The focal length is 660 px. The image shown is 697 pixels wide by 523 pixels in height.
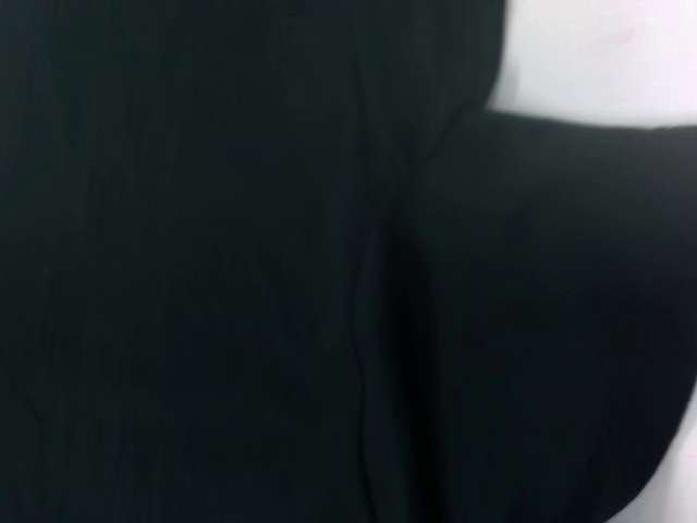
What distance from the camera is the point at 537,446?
0.673 feet

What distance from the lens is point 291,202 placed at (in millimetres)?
287

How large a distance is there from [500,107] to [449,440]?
0.119 m

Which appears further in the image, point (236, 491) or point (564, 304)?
point (236, 491)

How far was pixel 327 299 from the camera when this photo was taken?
0.868ft

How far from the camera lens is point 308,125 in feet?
0.955

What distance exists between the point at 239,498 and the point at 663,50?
0.225 metres

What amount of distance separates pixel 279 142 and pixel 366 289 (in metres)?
0.088

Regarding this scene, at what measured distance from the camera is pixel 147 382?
314mm

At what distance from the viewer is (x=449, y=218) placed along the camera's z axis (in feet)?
0.789

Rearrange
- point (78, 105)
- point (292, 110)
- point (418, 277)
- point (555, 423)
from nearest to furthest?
point (555, 423) < point (418, 277) < point (292, 110) < point (78, 105)

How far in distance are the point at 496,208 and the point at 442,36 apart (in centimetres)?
7.8

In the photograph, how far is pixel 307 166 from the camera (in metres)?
0.286

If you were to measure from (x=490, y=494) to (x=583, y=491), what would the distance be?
2.9 cm

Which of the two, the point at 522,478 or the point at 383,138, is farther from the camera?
the point at 383,138

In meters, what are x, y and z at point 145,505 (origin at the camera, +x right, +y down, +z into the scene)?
(-0.094, 0.108, 0.298)

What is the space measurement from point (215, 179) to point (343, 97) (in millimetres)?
78

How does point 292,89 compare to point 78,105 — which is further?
point 78,105

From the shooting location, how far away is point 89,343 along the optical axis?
0.346 m

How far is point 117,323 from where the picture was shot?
33.7cm

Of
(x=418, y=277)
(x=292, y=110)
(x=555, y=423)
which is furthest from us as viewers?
(x=292, y=110)

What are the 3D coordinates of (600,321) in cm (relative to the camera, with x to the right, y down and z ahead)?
(7.5, 1.8, 20.3)

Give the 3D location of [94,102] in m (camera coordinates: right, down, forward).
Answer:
(-0.153, -0.094, 0.390)
